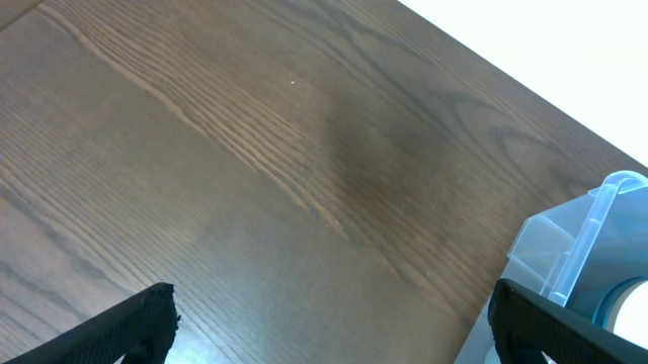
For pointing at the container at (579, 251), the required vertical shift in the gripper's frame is down.
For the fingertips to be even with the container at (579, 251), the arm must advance 16cm.
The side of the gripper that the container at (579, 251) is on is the right.
